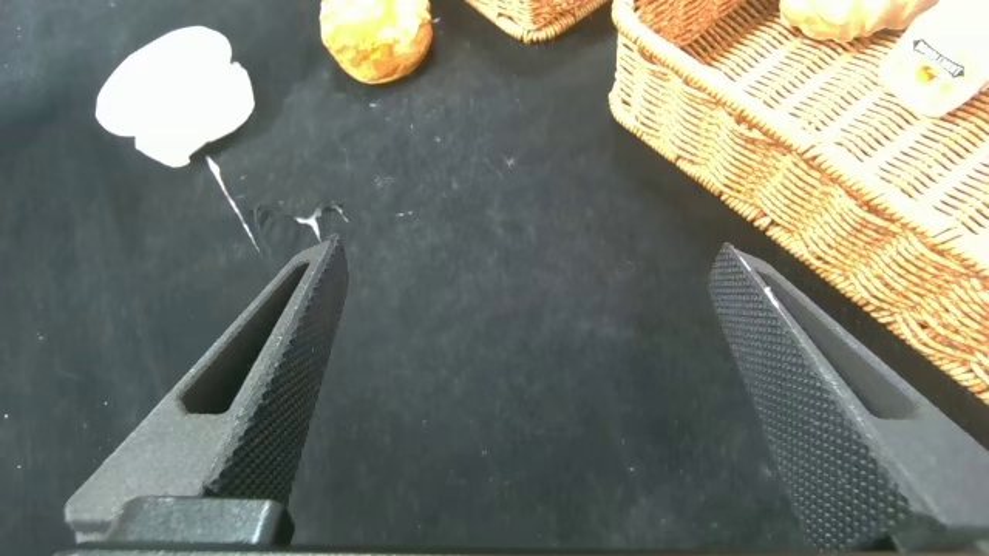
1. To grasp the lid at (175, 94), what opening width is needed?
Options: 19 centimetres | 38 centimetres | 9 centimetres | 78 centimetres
9 centimetres
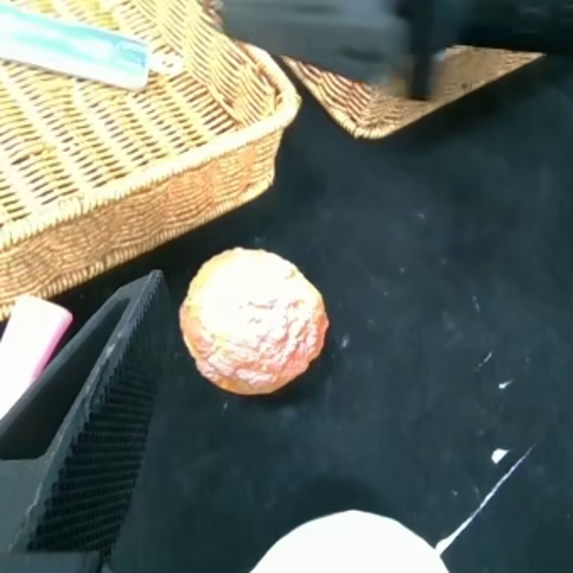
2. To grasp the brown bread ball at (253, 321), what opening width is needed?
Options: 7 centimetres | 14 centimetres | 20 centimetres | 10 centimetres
7 centimetres
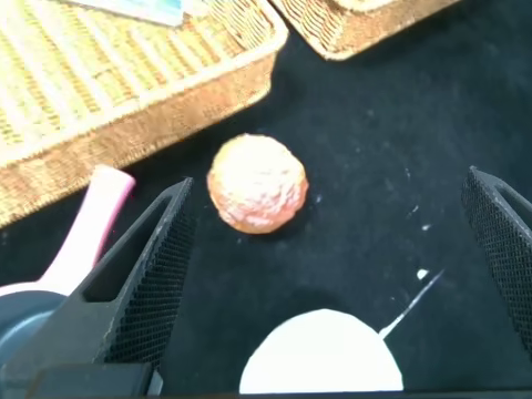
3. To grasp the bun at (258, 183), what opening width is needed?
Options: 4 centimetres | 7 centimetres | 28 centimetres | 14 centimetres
7 centimetres
